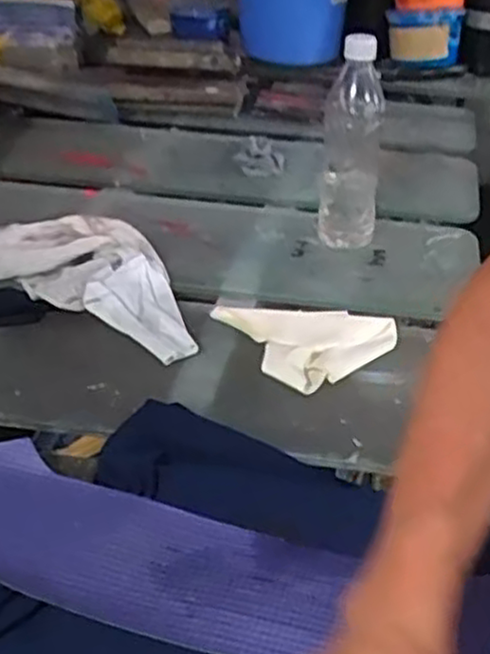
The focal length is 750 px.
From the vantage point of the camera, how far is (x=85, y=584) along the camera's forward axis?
17.48 inches

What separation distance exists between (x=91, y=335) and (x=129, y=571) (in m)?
0.272

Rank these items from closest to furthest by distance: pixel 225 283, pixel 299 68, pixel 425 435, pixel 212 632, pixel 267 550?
1. pixel 425 435
2. pixel 212 632
3. pixel 267 550
4. pixel 225 283
5. pixel 299 68

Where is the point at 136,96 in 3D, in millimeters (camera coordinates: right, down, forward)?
(-144, -311, 1089)

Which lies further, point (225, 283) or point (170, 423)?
point (225, 283)

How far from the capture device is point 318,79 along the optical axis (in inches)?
44.91

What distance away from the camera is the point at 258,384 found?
607mm

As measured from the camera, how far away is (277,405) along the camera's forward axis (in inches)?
23.15

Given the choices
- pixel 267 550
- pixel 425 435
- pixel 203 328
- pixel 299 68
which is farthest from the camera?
pixel 299 68

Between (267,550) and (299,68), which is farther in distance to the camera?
(299,68)

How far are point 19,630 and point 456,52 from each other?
3.261ft

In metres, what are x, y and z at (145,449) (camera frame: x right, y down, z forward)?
(-0.070, 0.088, 0.535)

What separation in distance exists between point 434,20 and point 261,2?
0.239 m

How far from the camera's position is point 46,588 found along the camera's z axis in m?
0.440

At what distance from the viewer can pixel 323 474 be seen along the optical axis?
522mm

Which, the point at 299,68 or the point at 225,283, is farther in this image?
the point at 299,68

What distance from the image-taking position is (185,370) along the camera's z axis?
0.630 m

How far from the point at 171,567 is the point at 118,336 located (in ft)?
0.859

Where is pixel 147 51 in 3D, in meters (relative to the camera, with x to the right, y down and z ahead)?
(-0.128, -0.369, 1.088)

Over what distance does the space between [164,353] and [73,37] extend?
2.440 feet

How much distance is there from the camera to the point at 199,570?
1.498ft

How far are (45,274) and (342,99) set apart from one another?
323 mm

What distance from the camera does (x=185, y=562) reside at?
0.461 meters
